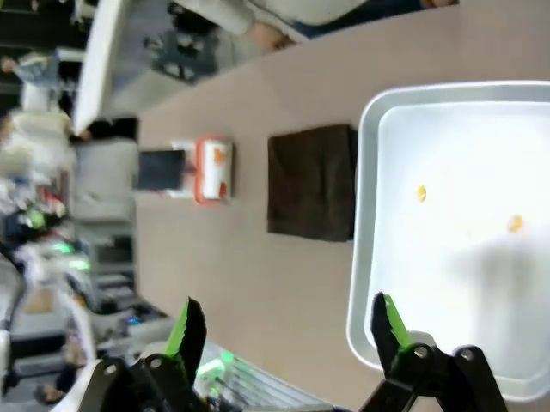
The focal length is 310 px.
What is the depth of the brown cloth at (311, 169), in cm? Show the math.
Actual size ≈ 16.2 cm
Edges: (311, 238), (312, 129)
Size in the image = sqrt((312 - 311)^2 + (238 - 129)^2) = 109 px
Depth = focal length * actual size / size in the image = 310 * 16.2 / 109 = 46.1 cm
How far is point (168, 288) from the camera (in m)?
0.784
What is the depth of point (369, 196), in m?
0.388
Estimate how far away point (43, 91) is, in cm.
325.3
